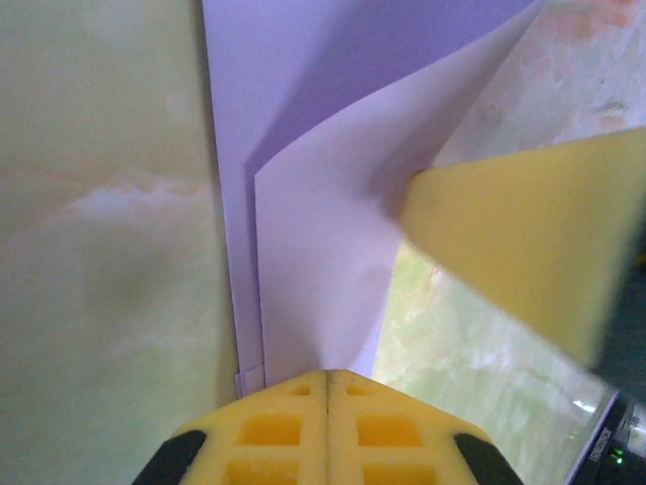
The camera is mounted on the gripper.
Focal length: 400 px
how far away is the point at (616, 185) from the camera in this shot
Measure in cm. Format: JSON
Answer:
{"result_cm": 5.5}
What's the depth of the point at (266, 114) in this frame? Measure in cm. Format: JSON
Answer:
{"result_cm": 7.3}
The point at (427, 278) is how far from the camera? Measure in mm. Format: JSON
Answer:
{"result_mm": 120}
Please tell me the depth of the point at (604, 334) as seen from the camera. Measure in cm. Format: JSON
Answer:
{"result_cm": 5.7}
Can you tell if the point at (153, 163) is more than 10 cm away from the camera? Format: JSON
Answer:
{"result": false}
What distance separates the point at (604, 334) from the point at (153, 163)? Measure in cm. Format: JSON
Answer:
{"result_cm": 7.2}
